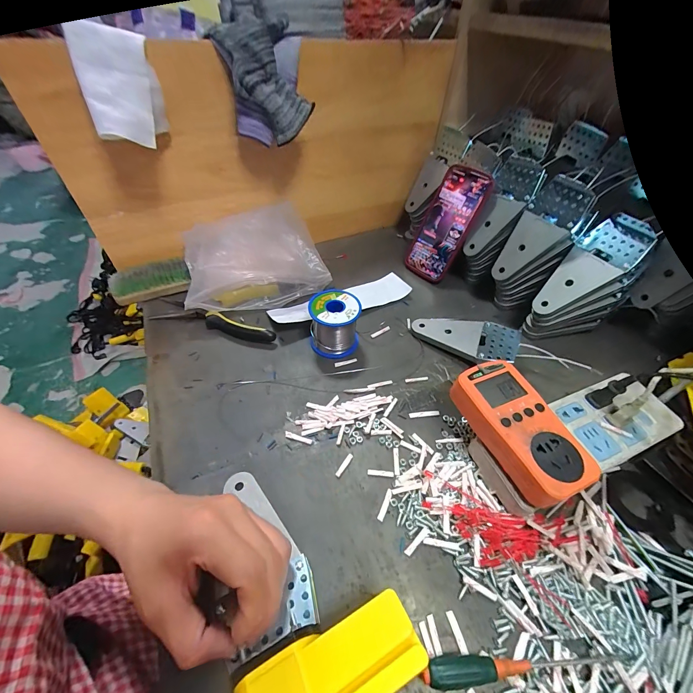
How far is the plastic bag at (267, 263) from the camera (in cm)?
48.2
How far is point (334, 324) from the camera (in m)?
0.386
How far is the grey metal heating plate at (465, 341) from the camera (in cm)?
42.9
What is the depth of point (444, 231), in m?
0.503
